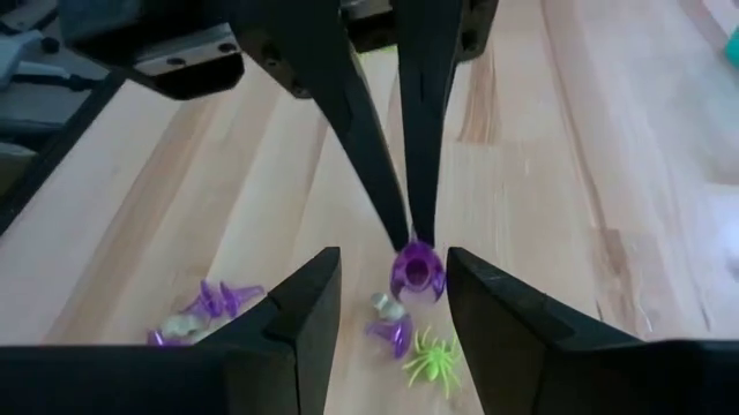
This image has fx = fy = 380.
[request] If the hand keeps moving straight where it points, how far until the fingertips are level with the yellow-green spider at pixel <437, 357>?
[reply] Approximately 0.053m.
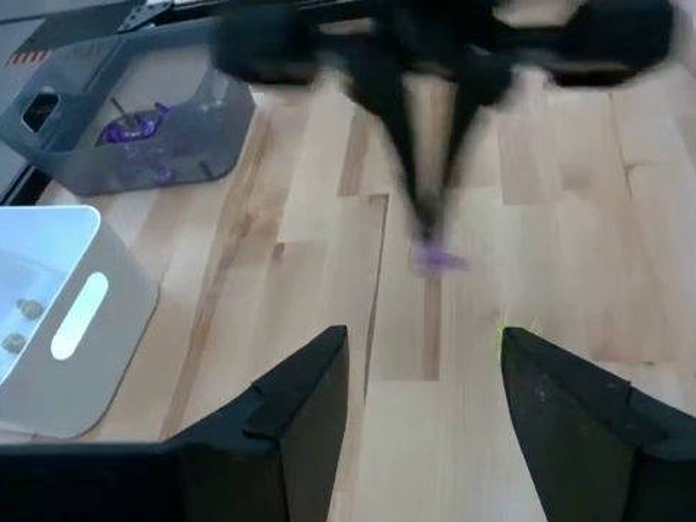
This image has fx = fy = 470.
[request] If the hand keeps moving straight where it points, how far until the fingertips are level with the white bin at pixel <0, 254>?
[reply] Approximately 0.257m.
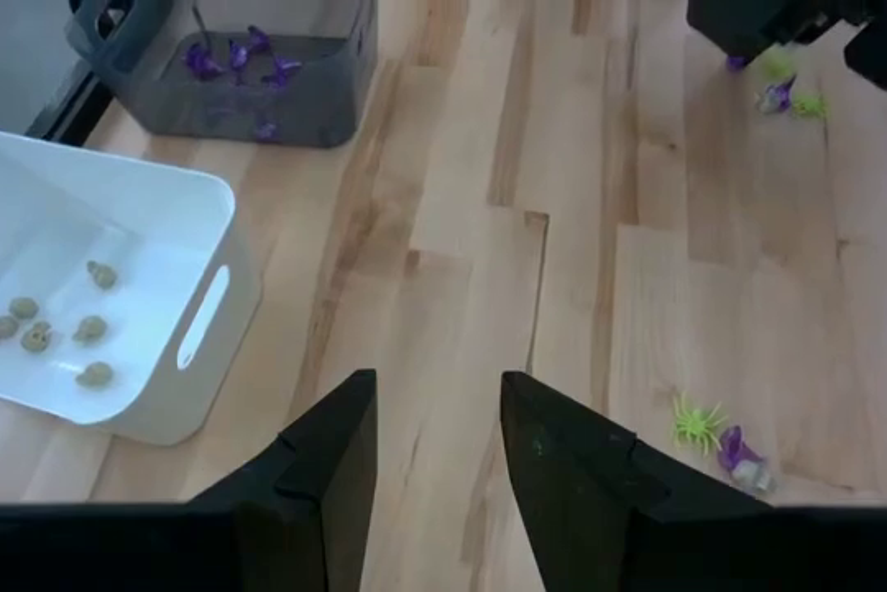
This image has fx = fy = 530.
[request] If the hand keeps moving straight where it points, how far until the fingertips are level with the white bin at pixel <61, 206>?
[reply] Approximately 0.253m.
